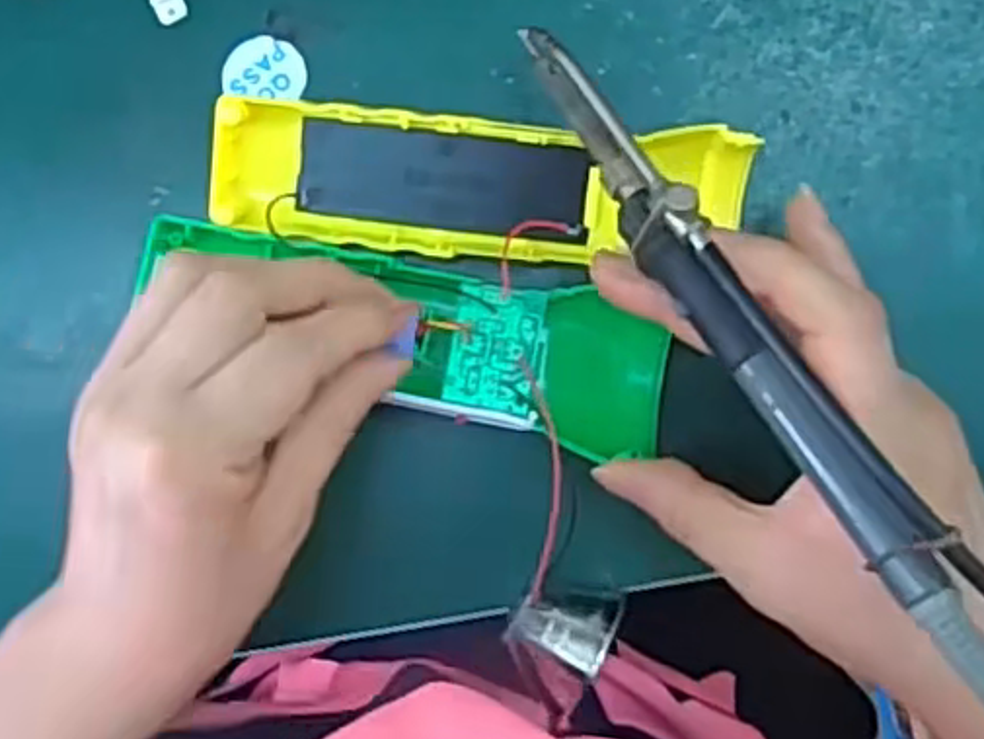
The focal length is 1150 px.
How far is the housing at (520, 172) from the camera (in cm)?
35.6
